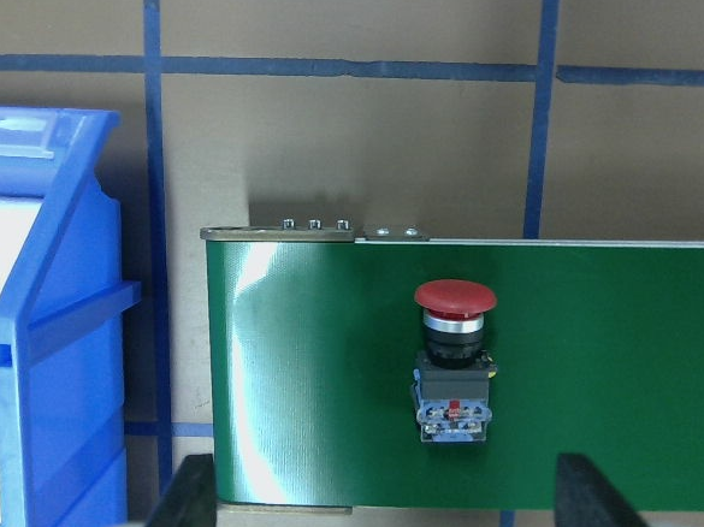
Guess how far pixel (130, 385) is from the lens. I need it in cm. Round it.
Estimated at 38 cm.

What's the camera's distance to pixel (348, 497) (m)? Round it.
0.31 m.

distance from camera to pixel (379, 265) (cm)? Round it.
Maybe 29 cm.

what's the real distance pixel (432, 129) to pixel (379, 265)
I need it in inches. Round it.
They're about 4 in apart.

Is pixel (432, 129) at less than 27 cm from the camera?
no

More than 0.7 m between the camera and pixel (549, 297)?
no

